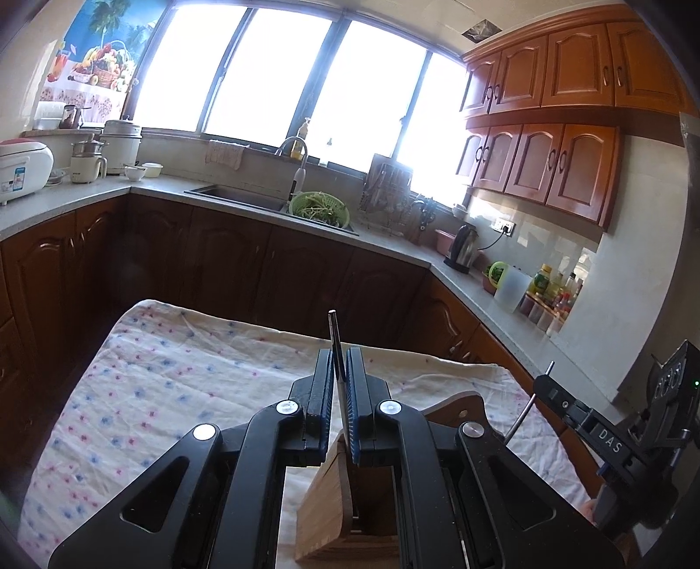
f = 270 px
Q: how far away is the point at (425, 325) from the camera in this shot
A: About 1099 mm
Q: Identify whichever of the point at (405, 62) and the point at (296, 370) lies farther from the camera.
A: The point at (405, 62)
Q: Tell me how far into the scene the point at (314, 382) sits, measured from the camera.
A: About 98 mm
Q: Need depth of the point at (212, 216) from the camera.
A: About 987 mm
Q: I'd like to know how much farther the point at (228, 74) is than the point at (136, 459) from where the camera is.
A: About 1119 mm
